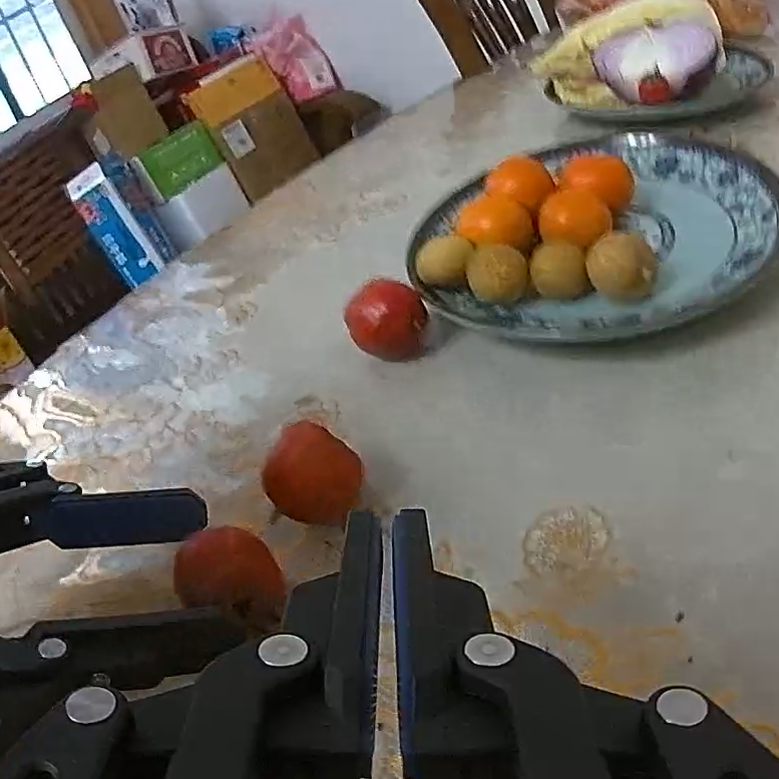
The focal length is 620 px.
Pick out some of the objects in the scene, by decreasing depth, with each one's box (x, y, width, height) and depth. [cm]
- cardboard box: [185, 57, 134, 146]; 172.0 cm
- cardboard box: [89, 66, 79, 91]; 157.4 cm
- blue patterned plate: [545, 44, 229, 83]; 35.9 cm
- orange fruit: [484, 155, 72, 60]; 27.0 cm
- orange fruit: [559, 153, 76, 60]; 25.3 cm
- orange fruit: [455, 193, 79, 59]; 25.3 cm
- round brown fruit: [414, 235, 61, 54]; 24.7 cm
- red tomato: [344, 279, 84, 82]; 23.7 cm
- orange fruit: [538, 188, 75, 61]; 23.4 cm
- round brown fruit: [466, 245, 63, 59]; 23.2 cm
- round brown fruit: [529, 242, 62, 59]; 22.5 cm
- round brown fruit: [586, 232, 72, 70]; 20.8 cm

